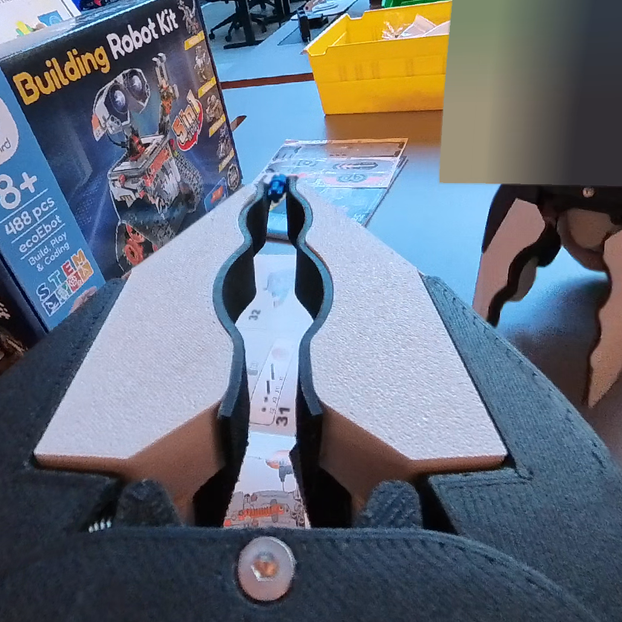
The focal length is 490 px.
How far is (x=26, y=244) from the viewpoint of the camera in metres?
0.29

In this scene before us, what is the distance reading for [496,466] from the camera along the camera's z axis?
70 mm

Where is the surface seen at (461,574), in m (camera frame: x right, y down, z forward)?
(0.015, 0.026, 0.056)

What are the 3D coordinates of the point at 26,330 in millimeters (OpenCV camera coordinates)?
(-189, 9, 317)

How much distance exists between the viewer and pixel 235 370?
0.08 meters

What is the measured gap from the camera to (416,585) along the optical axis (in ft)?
0.18

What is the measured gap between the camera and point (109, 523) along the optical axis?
64mm

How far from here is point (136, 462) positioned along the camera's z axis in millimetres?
67

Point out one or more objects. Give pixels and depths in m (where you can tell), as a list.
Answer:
- small blue pin (276, 187)
- blue robot-kit box (52, 171): 0.303 m
- open instruction booklet (275, 372): 0.342 m
- yellow bin (384, 58): 0.606 m
- flat sticker sheet (347, 171): 0.548 m

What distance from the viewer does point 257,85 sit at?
93.6cm

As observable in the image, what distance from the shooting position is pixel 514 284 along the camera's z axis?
306mm
